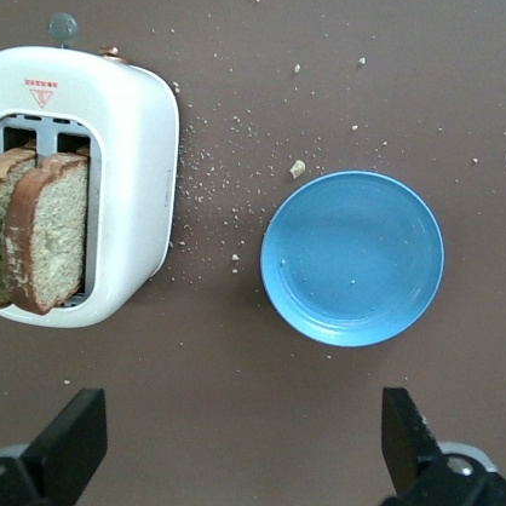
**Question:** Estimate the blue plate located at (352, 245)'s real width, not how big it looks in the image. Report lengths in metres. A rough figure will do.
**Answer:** 0.20

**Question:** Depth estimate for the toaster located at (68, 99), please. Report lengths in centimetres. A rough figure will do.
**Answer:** 34

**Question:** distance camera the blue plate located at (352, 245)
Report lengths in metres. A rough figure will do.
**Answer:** 0.52

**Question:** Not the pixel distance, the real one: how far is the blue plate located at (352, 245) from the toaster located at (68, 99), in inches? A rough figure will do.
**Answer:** 13

